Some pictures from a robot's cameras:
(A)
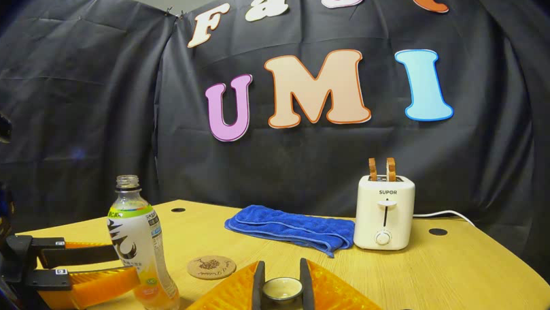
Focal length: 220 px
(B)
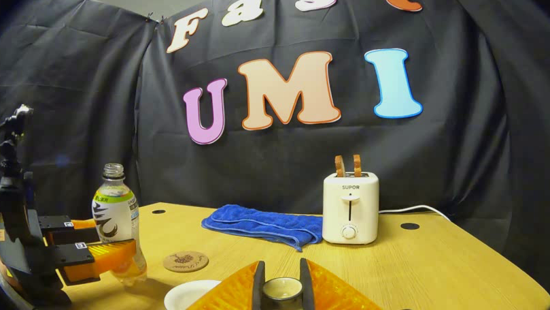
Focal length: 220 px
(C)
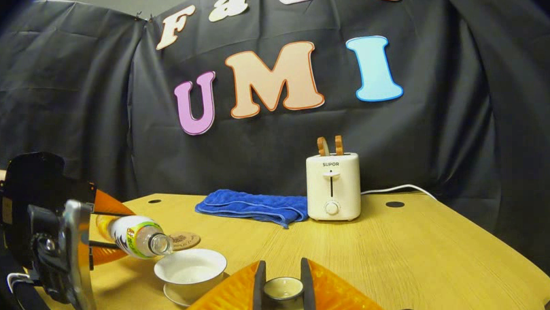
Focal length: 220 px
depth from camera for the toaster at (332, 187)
47.6 cm

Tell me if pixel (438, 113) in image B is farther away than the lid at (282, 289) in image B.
yes

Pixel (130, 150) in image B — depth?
112.8 cm

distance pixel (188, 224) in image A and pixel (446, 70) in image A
106.6 cm

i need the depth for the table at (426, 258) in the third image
24.0 cm

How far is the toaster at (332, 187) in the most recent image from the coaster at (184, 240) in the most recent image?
35.6 cm

